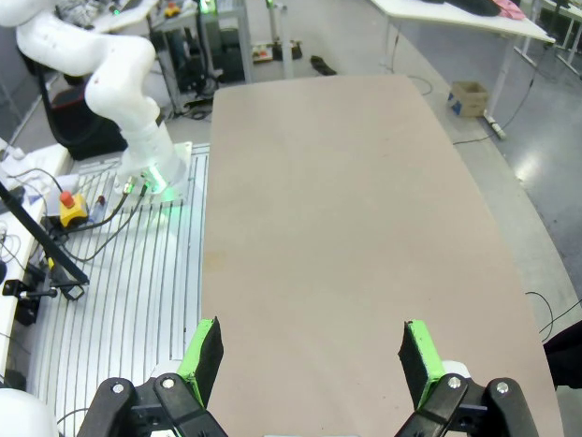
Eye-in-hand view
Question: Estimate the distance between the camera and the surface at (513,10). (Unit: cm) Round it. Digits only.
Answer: 153

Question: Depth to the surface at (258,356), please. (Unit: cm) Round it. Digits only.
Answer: 50

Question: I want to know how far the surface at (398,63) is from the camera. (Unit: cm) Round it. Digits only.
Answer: 288

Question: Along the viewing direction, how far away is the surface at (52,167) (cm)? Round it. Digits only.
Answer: 88

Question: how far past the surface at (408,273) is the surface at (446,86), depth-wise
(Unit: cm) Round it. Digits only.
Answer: 203

